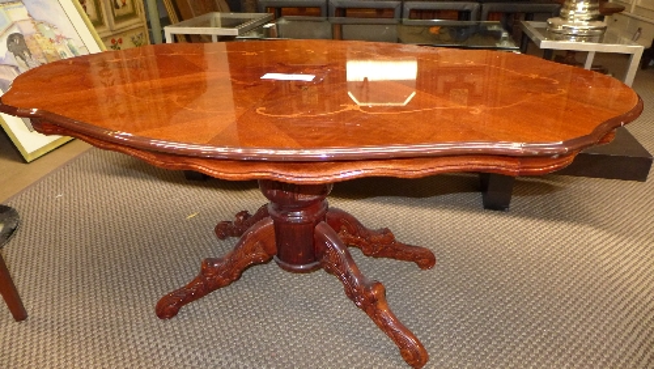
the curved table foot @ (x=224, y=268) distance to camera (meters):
1.68
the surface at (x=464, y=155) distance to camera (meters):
1.29
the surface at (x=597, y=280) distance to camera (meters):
1.82
